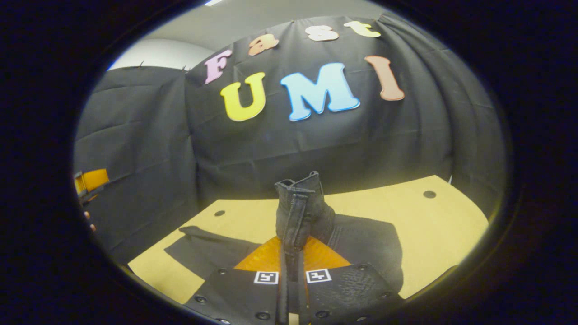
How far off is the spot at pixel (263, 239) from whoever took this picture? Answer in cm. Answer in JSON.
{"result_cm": 35.3}
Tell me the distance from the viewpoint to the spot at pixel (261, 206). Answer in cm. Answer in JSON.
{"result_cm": 59.2}
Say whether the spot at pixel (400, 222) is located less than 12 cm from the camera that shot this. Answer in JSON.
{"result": false}
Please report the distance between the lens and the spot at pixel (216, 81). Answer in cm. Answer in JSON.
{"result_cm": 75.6}
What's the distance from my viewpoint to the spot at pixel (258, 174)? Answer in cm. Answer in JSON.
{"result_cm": 80.3}
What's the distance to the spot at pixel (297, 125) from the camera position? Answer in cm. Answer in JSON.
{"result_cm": 67.2}
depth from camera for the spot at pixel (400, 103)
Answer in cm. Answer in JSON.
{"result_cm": 50.6}
